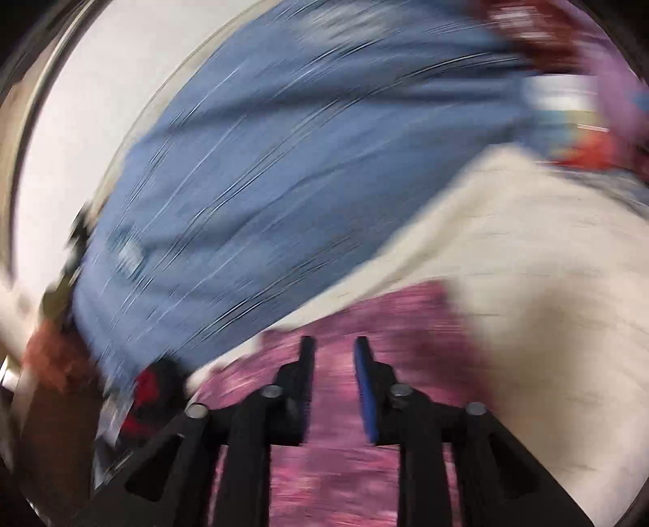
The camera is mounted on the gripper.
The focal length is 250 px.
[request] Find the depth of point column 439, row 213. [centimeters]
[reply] About 27.5 centimeters.
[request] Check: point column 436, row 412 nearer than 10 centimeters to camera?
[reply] yes
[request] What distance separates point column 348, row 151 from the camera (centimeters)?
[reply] About 27.5 centimeters from the camera.
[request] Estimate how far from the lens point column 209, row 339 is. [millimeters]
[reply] Point column 209, row 339 sits about 412 millimeters away.
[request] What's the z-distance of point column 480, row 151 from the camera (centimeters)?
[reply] 24.7 centimeters, roughly.
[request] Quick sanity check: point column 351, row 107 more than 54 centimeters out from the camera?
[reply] no
